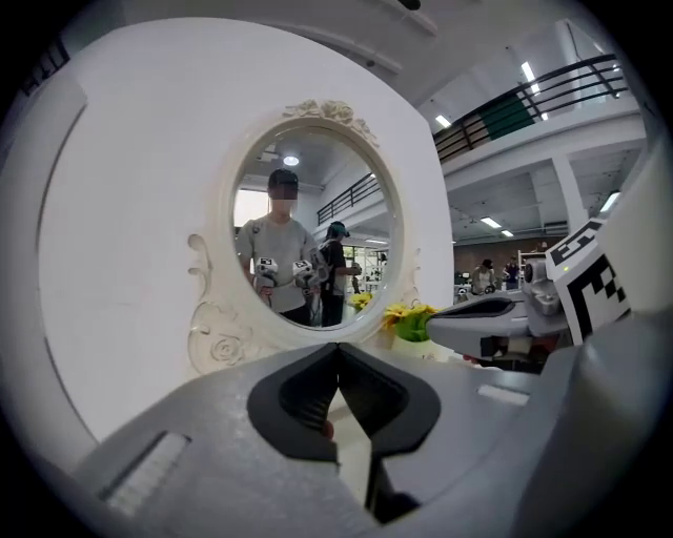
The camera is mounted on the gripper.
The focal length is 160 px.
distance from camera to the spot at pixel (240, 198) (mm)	287
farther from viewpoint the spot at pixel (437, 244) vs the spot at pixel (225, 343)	spot at pixel (437, 244)
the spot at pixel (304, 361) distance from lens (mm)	78
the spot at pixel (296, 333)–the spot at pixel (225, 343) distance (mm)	144
